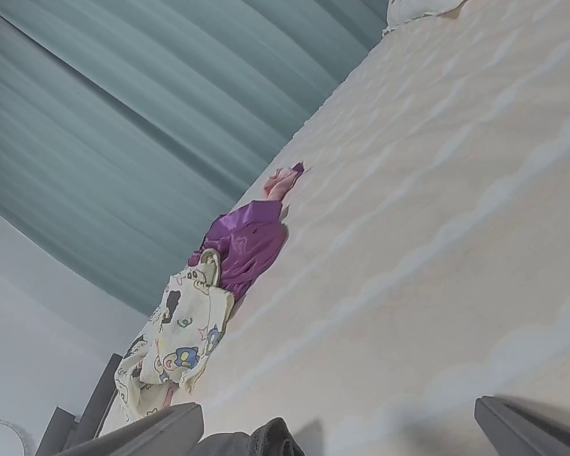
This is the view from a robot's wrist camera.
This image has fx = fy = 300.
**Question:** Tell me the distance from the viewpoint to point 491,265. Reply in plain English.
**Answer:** The camera is separated from point 491,265 by 10.8 cm.

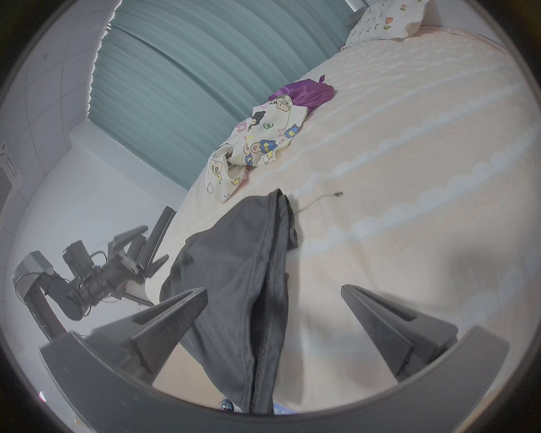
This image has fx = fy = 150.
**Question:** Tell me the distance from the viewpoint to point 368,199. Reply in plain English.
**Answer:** The camera is separated from point 368,199 by 10.8 cm.

